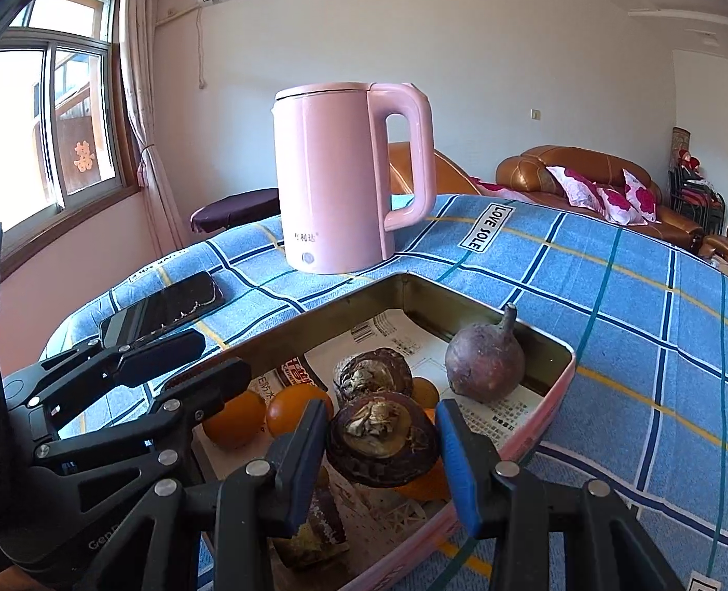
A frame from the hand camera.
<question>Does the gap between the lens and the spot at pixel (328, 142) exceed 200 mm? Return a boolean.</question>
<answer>true</answer>
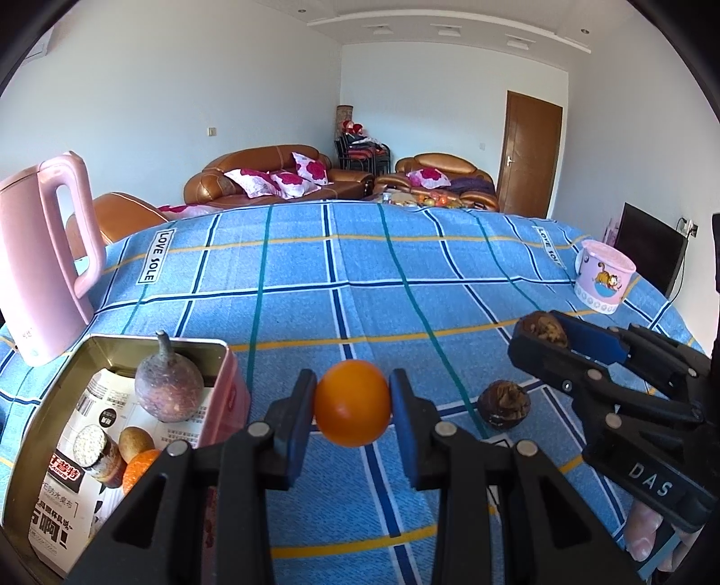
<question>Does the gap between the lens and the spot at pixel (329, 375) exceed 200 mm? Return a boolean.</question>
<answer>false</answer>
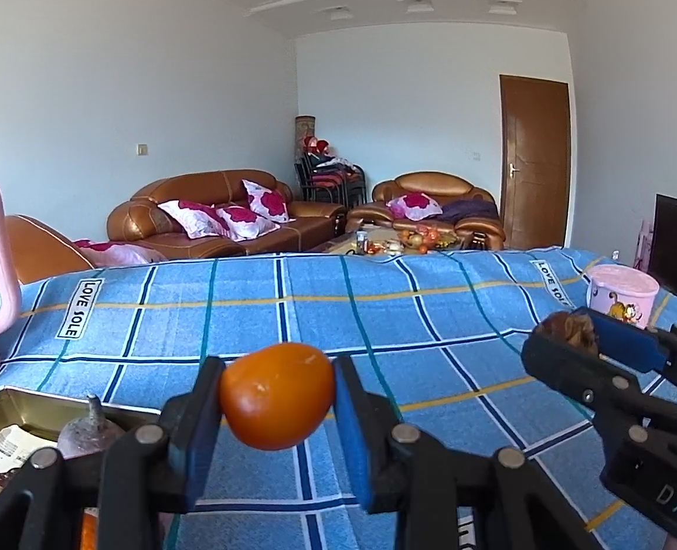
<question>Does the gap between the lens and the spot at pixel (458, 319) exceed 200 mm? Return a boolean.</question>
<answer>true</answer>
